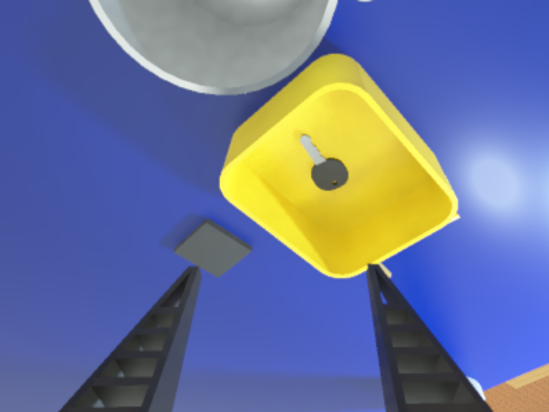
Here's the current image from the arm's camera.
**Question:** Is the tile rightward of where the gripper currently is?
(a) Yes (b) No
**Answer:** (b) No

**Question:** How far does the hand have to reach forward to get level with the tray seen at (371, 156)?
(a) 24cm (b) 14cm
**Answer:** (b) 14cm

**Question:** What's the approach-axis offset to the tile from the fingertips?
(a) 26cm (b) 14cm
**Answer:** (b) 14cm

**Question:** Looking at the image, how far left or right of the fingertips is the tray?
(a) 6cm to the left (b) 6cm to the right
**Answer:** (b) 6cm to the right

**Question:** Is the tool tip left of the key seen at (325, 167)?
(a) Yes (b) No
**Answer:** (a) Yes

